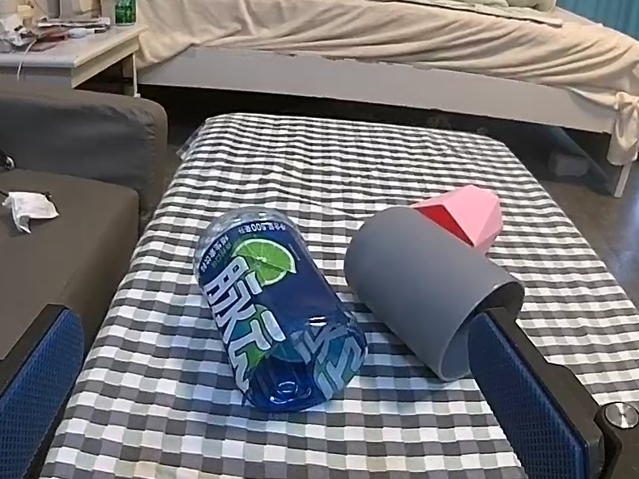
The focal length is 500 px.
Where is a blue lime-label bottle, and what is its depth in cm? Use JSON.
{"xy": [294, 346], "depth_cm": 21.1}
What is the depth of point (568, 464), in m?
0.061
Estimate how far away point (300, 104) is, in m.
1.669
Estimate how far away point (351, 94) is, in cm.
154.5
